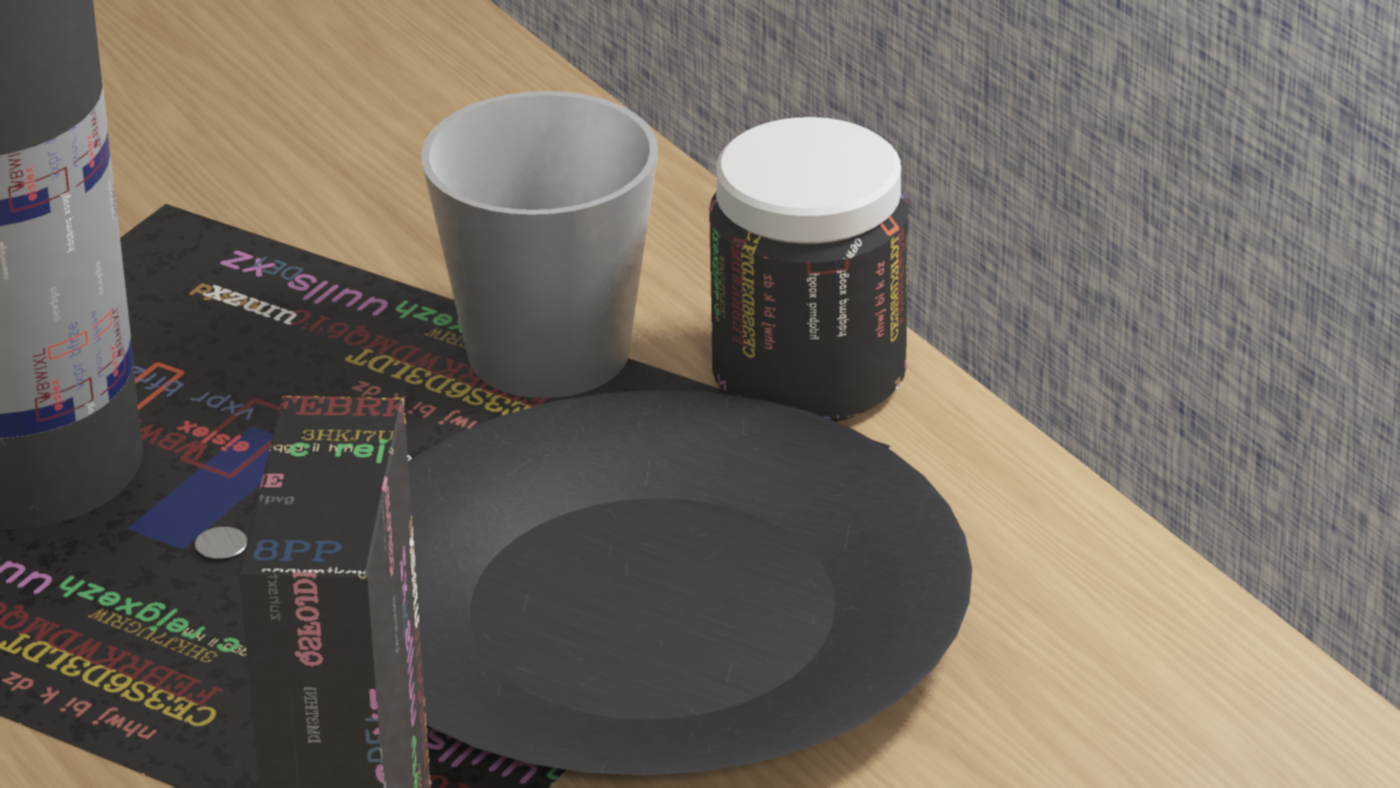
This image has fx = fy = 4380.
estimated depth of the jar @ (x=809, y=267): 157 centimetres
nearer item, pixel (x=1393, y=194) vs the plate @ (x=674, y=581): the plate @ (x=674, y=581)
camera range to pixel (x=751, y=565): 153 centimetres
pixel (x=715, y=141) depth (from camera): 235 centimetres
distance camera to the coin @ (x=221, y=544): 155 centimetres
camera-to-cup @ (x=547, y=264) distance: 159 centimetres
